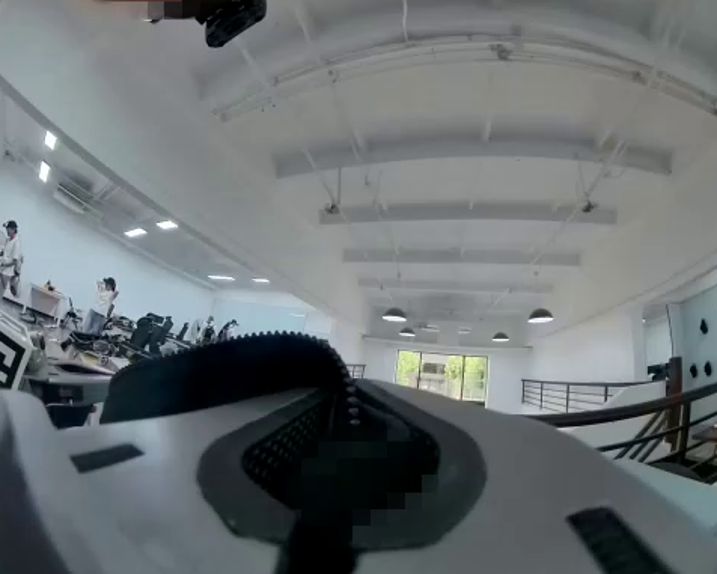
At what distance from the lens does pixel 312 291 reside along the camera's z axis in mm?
4576

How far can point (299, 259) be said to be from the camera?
3.995 m

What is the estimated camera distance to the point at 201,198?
2.055 m

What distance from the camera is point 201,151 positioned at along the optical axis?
6.243 feet

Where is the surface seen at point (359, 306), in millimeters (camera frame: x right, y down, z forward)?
(24, 627, 7216)

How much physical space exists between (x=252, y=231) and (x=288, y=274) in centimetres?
108.9

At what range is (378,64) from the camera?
4.636ft

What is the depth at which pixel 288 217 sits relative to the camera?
11.722 ft

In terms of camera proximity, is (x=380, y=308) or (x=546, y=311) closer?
(x=546, y=311)

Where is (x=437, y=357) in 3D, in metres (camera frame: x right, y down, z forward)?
(2.665, 2.416, 7.420)

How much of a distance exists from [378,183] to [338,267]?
2667 millimetres

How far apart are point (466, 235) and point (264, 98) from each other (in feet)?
13.299

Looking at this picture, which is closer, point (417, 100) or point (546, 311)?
point (417, 100)

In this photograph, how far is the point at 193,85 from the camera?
151.5 cm

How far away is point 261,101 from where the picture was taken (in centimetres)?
172.3

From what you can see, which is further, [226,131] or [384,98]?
[226,131]

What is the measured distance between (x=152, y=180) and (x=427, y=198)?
3631mm
